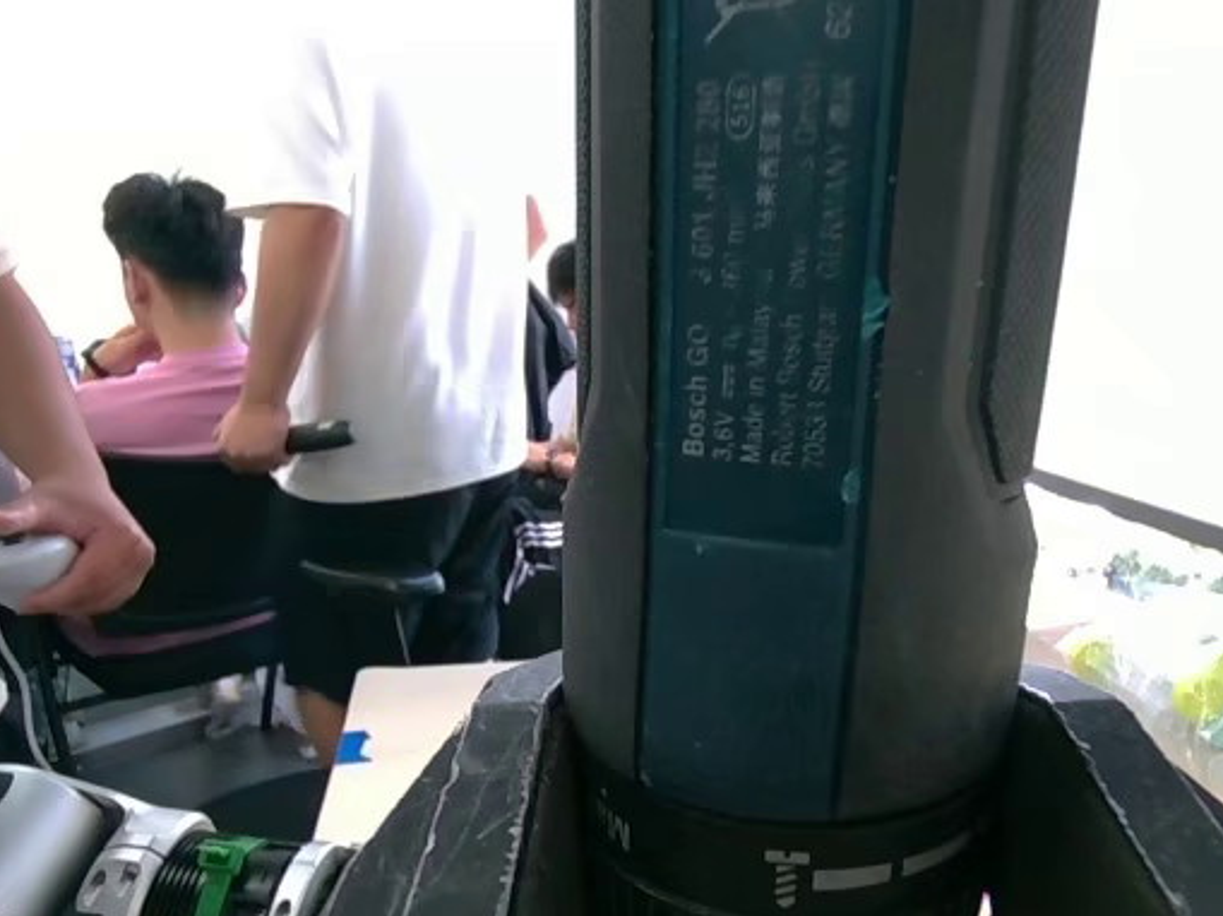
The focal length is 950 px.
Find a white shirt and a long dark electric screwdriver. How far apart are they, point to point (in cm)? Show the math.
White shirt: at (400, 133), depth ~ 108.2 cm
Long dark electric screwdriver: at (820, 251), depth ~ 5.9 cm
Difference in the image plane ~ 60.2 cm
Depth difference = 108.2 - 5.9 = 102.3 cm
Total distance = sqrt(difference in the image plane**2 + depth difference**2) = sqrt(60.2**2 + 102.3**2) = 118.7 cm
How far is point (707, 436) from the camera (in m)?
0.063
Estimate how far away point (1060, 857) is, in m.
0.071
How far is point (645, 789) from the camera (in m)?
0.073
